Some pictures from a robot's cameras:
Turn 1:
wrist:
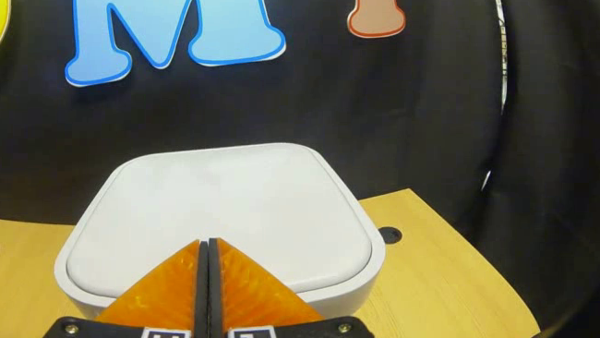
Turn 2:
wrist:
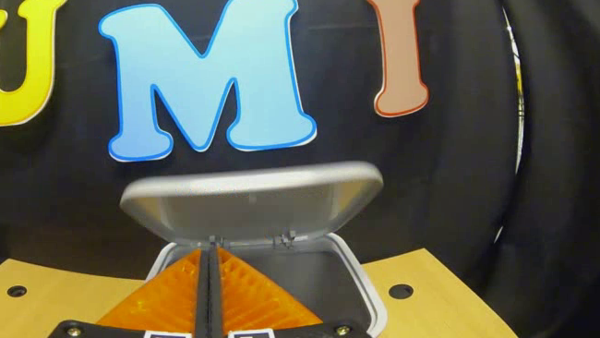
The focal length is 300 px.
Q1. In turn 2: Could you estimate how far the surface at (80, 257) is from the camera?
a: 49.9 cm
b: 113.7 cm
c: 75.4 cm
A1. a

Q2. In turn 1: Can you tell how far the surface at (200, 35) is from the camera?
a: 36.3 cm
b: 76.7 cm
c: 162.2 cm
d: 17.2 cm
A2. a

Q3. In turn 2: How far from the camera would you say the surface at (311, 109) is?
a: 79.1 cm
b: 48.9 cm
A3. b

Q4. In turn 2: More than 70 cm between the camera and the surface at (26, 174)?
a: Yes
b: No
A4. b

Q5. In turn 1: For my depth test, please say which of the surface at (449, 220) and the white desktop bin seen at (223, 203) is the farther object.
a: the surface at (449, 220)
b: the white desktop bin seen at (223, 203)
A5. a

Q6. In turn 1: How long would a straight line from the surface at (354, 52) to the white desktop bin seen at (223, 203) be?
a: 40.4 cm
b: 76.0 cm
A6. a

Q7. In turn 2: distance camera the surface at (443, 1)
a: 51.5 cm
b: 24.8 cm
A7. a

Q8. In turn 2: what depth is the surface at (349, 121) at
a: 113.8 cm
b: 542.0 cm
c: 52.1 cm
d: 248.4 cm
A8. c

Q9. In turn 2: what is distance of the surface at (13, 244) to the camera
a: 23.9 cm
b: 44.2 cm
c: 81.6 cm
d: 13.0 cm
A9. b

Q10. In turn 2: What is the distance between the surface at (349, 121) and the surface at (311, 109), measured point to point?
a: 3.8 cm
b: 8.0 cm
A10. b

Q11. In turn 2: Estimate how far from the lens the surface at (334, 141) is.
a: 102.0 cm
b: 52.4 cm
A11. b

